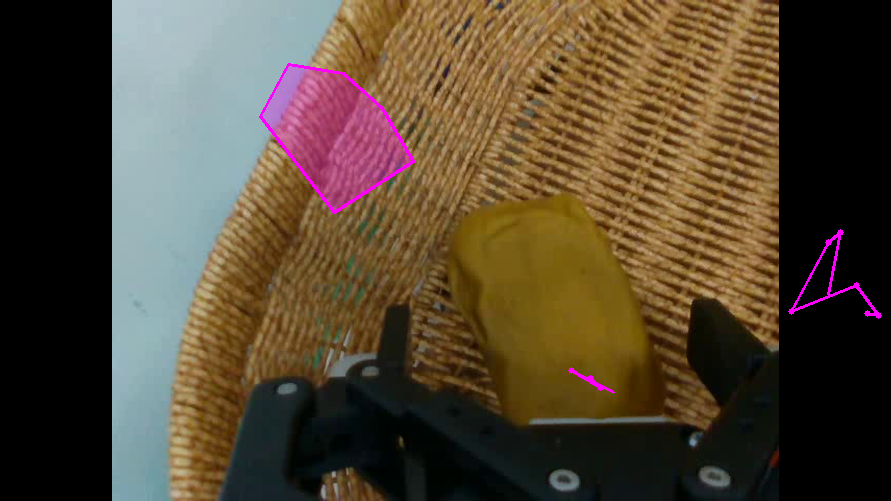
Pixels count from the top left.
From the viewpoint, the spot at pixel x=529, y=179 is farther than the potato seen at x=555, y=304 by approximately 6.1 cm.
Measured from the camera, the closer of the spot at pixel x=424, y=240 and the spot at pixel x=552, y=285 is the spot at pixel x=552, y=285.
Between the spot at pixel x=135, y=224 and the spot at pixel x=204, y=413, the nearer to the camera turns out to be the spot at pixel x=204, y=413.
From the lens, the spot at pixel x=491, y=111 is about 25.7 cm away.
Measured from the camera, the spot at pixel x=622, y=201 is 24.3 cm away.
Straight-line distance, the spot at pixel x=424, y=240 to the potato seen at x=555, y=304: 7.5 cm.
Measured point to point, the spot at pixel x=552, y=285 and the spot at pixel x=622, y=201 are 6.9 cm apart.
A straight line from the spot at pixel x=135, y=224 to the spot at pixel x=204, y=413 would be 10.6 cm long.
